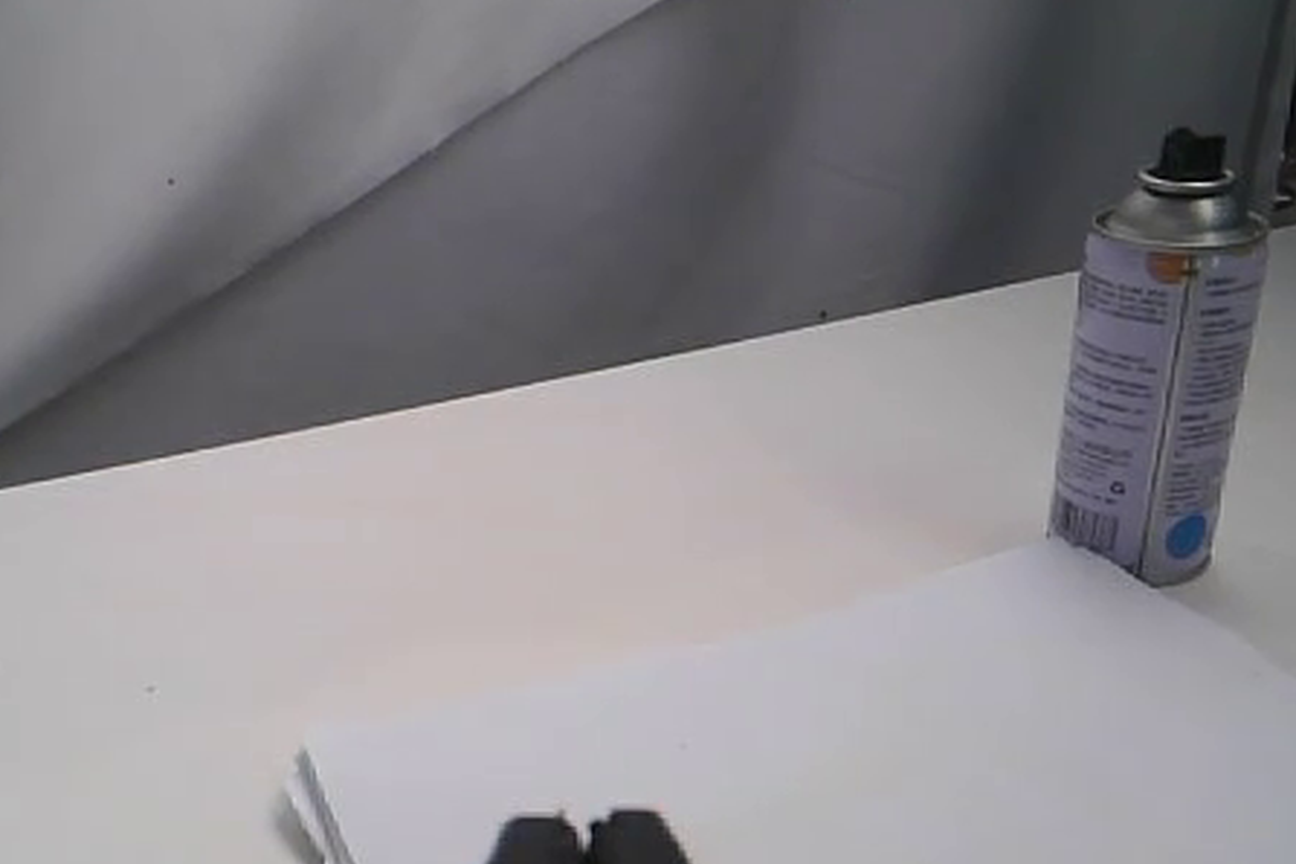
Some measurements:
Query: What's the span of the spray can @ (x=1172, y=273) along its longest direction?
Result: 0.153 m
